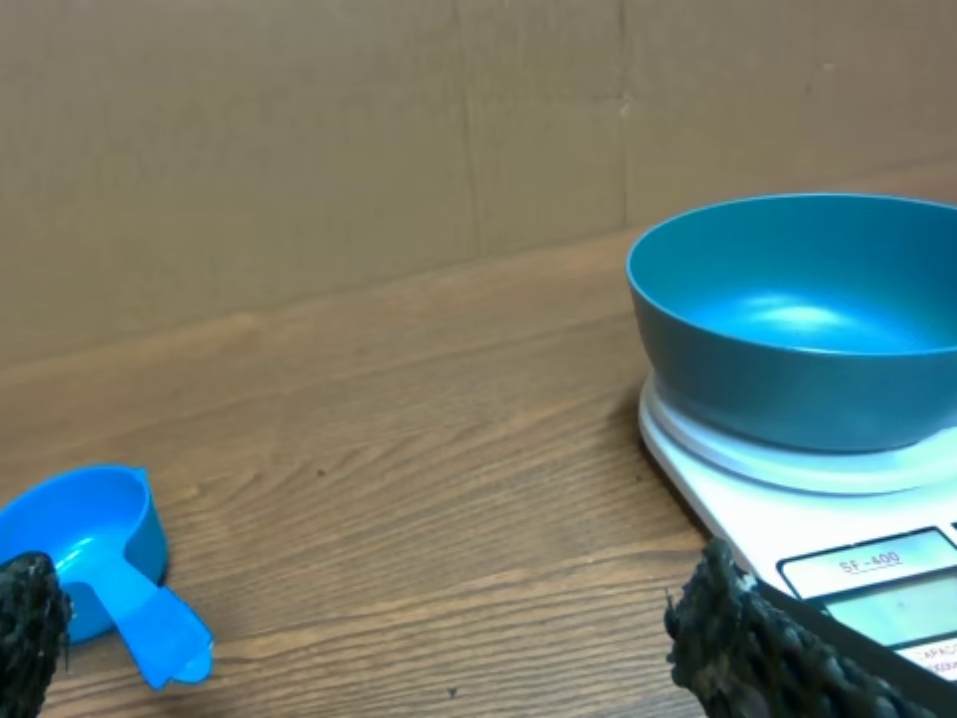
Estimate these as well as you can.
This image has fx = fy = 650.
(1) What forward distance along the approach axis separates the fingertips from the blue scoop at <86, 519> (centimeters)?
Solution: Close to 20.8 centimeters.
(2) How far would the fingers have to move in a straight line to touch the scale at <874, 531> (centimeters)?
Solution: 25.9 centimeters.
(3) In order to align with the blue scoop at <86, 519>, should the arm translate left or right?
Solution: Left, I think.
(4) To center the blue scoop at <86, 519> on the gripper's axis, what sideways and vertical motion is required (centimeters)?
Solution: Go 16.3 centimeters to the left and 16.1 centimeters down.
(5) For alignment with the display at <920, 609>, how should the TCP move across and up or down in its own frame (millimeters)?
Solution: In the gripper's frame, pointing the fingers straight at the display at <920, 609> calls for a shift of 195 millimeters to the right and 110 millimeters down.
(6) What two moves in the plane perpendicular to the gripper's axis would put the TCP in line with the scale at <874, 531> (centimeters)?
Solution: Aligning the claw with the scale at <874, 531> in the gripper's own frame takes 19.8 centimeters to the right and 10.3 centimeters down.
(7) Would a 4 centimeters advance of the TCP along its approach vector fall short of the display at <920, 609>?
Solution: Yes
